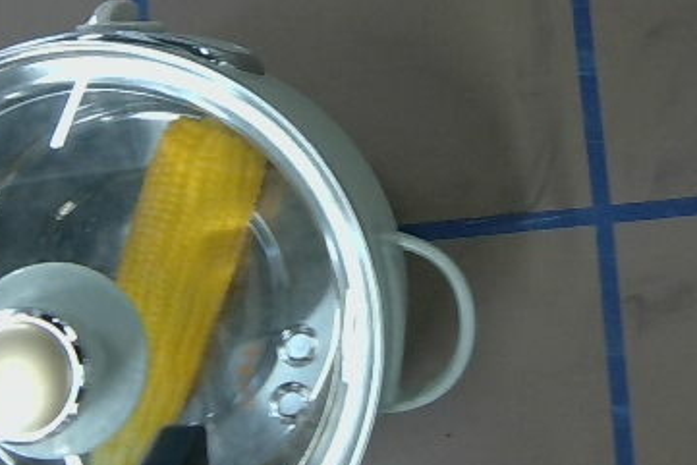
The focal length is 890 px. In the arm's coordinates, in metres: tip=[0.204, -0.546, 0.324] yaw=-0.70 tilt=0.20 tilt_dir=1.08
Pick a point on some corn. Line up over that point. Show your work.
Corn: at (203, 176)
Where the gripper would land: (460, 294)
Offset right in the picture ≈ -0.112 m
Offset up in the picture ≈ 0.054 m
Picture right, in the arm's axes = (cos(yaw), sin(yaw)) = (cos(-0.70), sin(-0.70)) = (0.765, -0.644)
Picture up, in the arm's axes = (-sin(yaw), cos(yaw)) = (0.644, 0.765)
Move = offset right × picture right + offset up × picture up = -0.112 × (0.765, -0.644) + 0.054 × (0.644, 0.765) = (-0.051, 0.113) m
Target = tip + move = (0.204, -0.546) + (-0.051, 0.113) = (0.153, -0.433) m
Distance to move = √((-0.051)² + 0.113²) = 0.124 m
Lined up before moving (within 0.02 m)? 0.124 ≥ 0.02, so no
